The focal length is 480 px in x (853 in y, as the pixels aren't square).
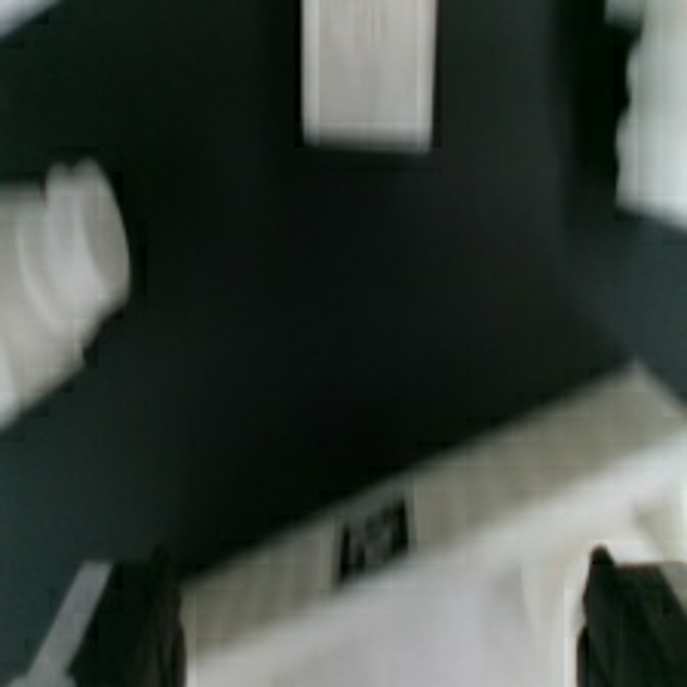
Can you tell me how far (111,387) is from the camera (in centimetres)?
15.5

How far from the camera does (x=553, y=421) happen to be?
0.147m

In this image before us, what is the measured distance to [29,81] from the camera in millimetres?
143

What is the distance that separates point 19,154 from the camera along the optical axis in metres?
0.147

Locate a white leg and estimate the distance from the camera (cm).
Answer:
(375,69), 10.9 cm

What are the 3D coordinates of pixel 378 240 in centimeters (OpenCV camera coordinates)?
(0.9, -1.6, 14.4)

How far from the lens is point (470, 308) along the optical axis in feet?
0.477

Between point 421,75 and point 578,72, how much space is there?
2.18 inches

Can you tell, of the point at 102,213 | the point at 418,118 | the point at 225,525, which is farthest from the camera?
the point at 225,525

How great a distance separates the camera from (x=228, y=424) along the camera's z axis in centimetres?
15.5

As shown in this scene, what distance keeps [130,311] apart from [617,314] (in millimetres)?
148

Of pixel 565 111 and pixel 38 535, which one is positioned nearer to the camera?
pixel 565 111

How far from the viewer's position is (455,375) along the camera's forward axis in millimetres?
148

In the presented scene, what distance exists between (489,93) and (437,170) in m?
0.018

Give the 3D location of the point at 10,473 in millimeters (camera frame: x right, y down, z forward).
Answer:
(-112, 25, 161)

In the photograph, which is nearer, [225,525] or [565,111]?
[565,111]

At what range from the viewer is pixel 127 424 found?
0.514 ft

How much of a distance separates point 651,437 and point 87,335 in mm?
165
